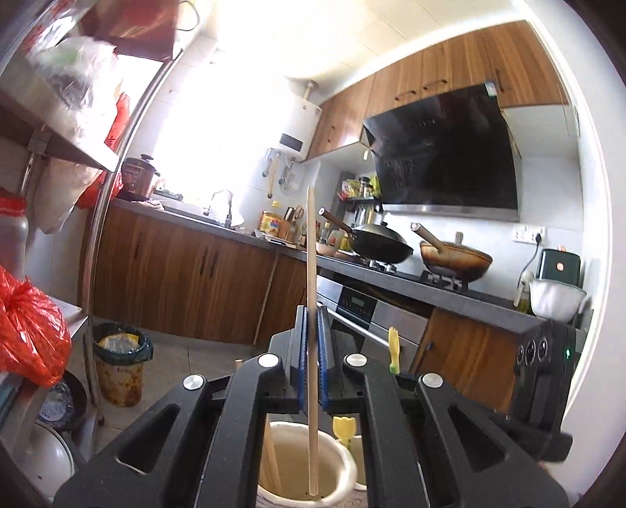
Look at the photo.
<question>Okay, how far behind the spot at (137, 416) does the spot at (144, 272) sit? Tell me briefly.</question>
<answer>508 millimeters.</answer>
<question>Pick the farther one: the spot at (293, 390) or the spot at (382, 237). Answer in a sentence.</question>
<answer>The spot at (382, 237) is more distant.</answer>
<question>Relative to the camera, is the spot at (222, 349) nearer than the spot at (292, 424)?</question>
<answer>no</answer>
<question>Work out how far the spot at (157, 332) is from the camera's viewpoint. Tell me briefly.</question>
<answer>Roughly 1181 millimeters.</answer>
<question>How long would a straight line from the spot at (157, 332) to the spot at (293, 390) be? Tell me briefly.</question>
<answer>About 1491 millimeters.</answer>
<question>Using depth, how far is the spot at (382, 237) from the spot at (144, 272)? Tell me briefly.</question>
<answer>Around 1257 millimeters.</answer>
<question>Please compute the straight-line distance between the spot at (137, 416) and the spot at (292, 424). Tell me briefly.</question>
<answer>Roughly 946 millimeters.</answer>
